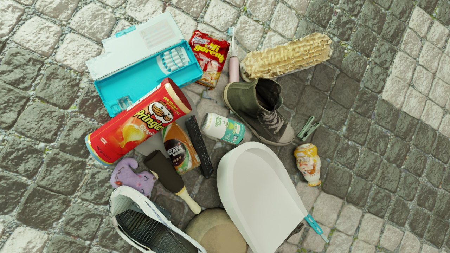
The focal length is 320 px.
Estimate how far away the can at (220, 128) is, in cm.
78.8
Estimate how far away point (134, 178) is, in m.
0.713
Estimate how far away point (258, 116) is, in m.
0.734
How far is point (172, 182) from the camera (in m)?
0.730
